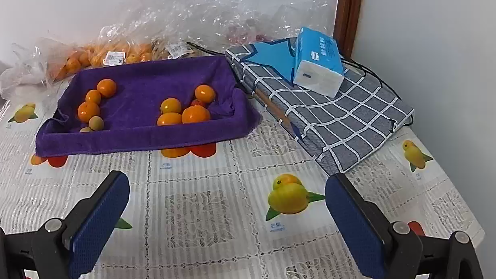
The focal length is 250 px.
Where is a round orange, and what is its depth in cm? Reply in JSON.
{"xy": [194, 113], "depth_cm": 36.4}
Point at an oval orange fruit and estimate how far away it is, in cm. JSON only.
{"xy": [106, 88], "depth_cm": 44.0}
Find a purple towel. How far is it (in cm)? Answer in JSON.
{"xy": [131, 113], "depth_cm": 41.6}
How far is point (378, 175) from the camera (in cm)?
30.6
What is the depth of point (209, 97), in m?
0.424
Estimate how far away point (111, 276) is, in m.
0.201
